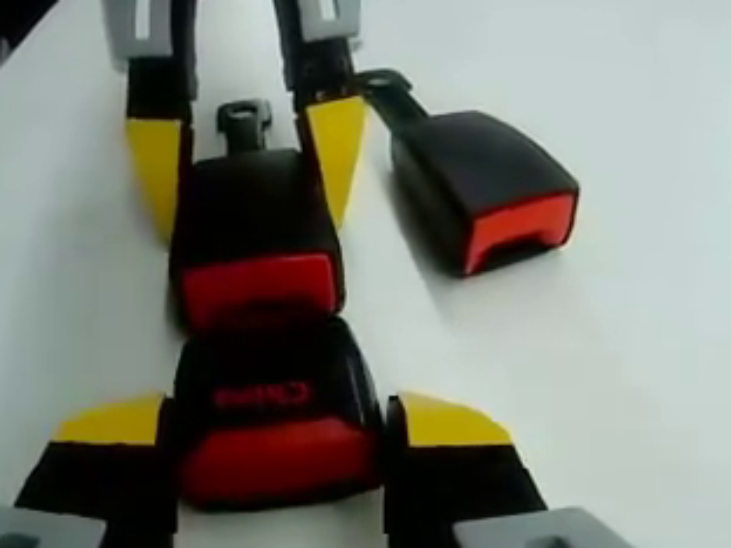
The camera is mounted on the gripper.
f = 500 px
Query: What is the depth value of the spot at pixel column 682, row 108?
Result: Somewhere near 25.7 cm.
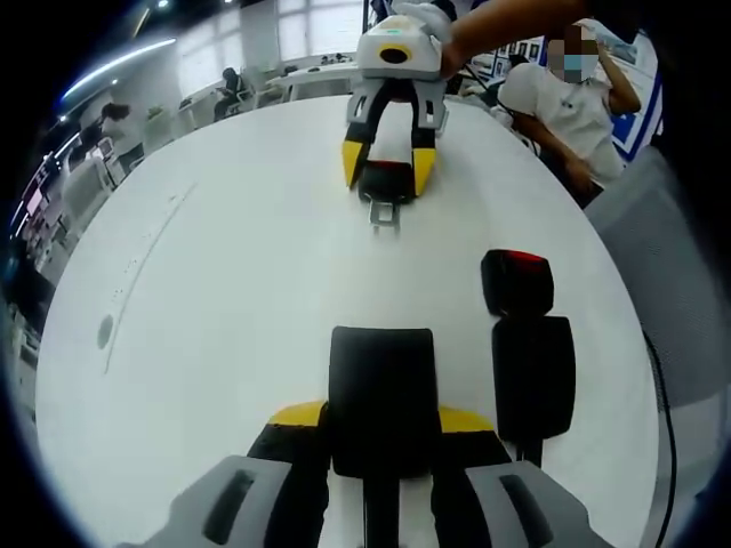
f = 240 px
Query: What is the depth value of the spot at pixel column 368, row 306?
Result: Somewhere near 15.6 cm.
